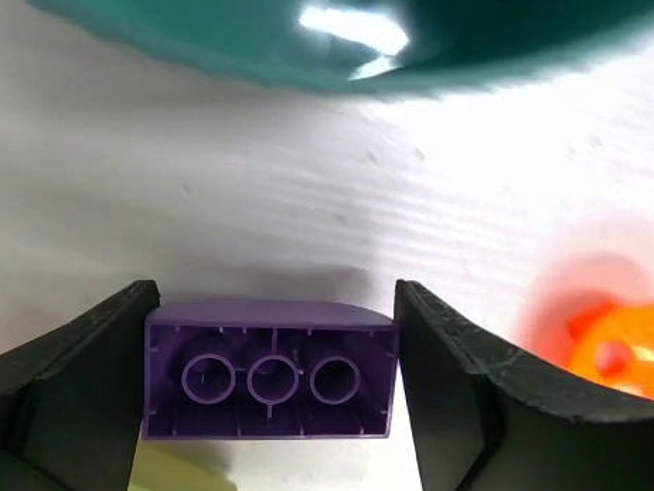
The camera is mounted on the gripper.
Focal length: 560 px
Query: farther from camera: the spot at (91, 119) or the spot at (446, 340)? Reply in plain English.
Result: Of the spot at (91, 119) and the spot at (446, 340), the more remote from the camera is the spot at (91, 119).
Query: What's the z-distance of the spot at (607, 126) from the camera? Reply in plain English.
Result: The scene depth at the spot at (607, 126) is 16.9 cm.
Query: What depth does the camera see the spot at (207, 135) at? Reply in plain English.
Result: The depth of the spot at (207, 135) is 14.6 cm.
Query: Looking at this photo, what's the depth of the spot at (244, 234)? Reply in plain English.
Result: Along the camera's viewing axis, the spot at (244, 234) is 15.4 cm out.
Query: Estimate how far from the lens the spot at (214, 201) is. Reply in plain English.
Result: The spot at (214, 201) lies at roughly 15.1 cm from the camera.
